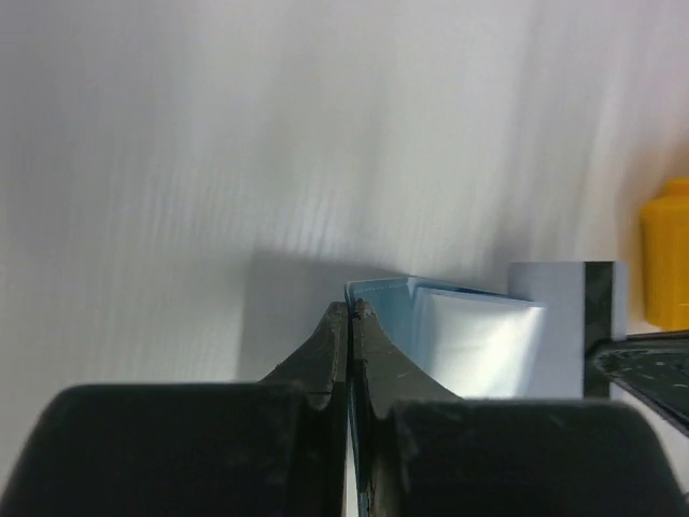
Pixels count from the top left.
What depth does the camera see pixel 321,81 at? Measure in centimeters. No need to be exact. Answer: About 17 centimetres
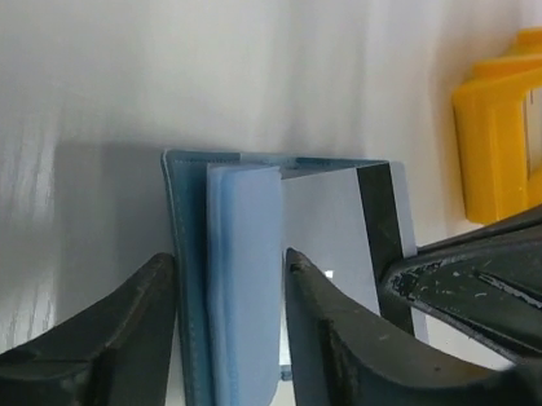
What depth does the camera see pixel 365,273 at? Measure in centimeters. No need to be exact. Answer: About 21 centimetres
